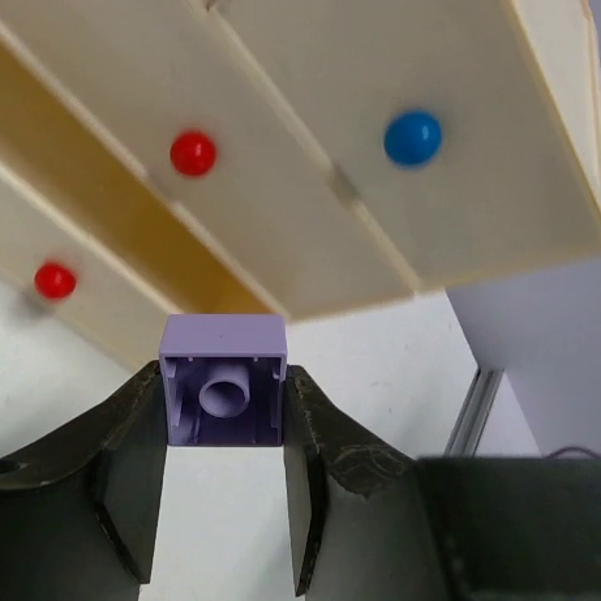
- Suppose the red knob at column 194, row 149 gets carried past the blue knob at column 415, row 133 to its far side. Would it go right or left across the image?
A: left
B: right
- B
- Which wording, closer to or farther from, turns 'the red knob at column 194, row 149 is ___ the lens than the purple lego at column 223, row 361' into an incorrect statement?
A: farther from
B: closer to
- B
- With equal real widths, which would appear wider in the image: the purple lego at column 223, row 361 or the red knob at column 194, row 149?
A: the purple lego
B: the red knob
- A
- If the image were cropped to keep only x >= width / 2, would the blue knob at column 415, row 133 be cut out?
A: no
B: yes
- A
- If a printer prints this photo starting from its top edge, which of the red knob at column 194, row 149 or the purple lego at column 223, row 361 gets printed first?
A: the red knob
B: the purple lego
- A
